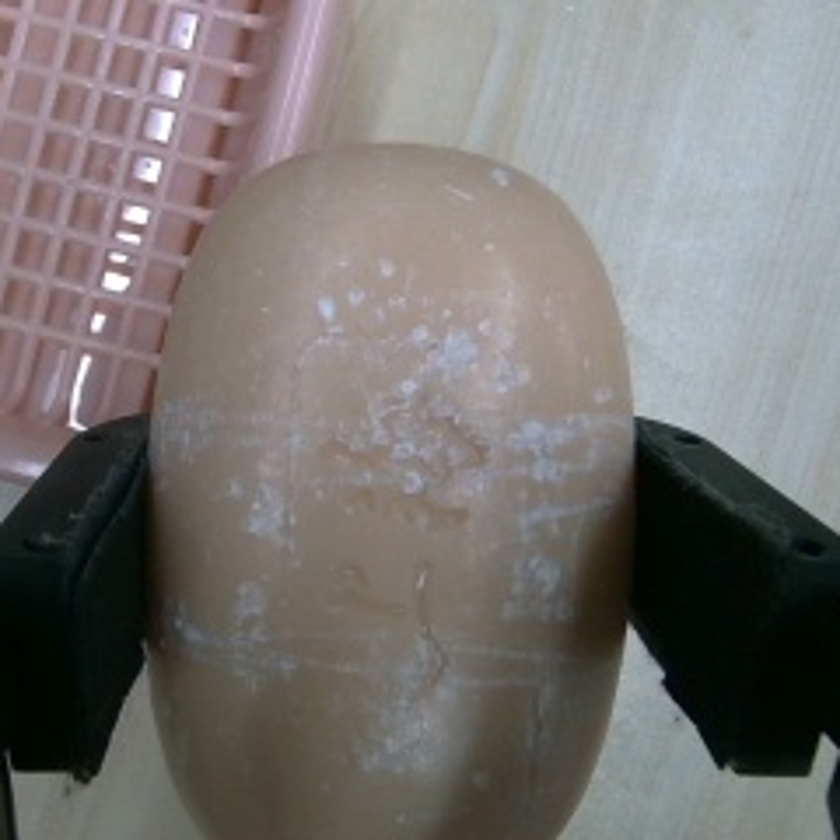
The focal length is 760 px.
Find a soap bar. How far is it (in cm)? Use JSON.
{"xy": [393, 414], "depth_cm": 7.4}
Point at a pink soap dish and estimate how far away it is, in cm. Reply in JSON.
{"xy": [33, 138], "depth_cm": 14.9}
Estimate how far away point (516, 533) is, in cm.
7.5
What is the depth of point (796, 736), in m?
0.07
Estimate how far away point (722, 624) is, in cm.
7.4
